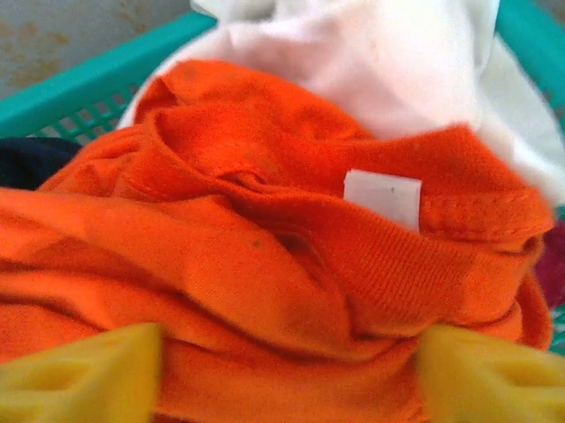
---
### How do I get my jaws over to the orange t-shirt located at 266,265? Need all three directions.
0.5 centimeters left, 2.1 centimeters up, 0.5 centimeters forward

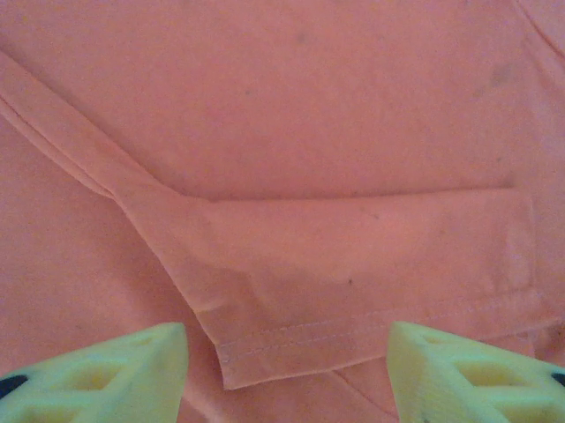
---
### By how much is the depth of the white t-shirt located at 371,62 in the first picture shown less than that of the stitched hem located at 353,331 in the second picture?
3.4 centimeters

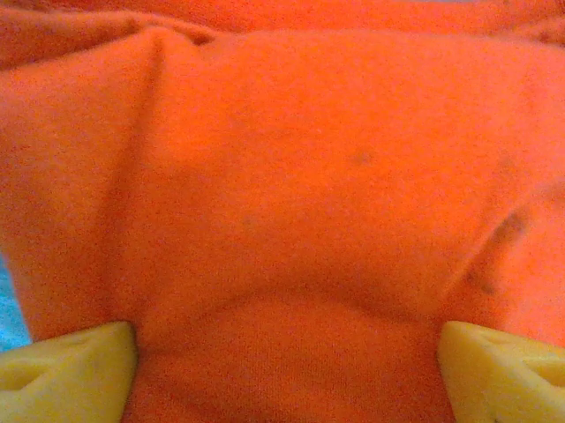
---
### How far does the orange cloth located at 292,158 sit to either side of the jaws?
0.1 centimeters right

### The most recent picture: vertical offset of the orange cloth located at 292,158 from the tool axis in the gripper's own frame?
4.5 centimeters up

